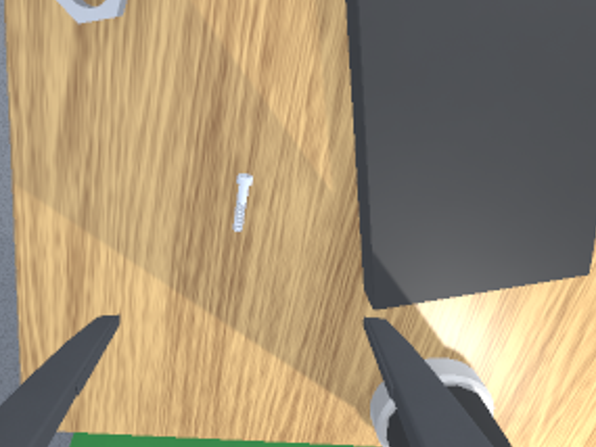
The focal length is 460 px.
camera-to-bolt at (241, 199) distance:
27 centimetres
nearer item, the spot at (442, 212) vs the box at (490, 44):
the box at (490, 44)
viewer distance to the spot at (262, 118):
26 centimetres
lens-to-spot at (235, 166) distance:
27 centimetres
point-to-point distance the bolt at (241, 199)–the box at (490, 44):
16 centimetres
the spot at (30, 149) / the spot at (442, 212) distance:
24 centimetres
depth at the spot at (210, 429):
37 centimetres
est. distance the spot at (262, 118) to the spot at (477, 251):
16 centimetres
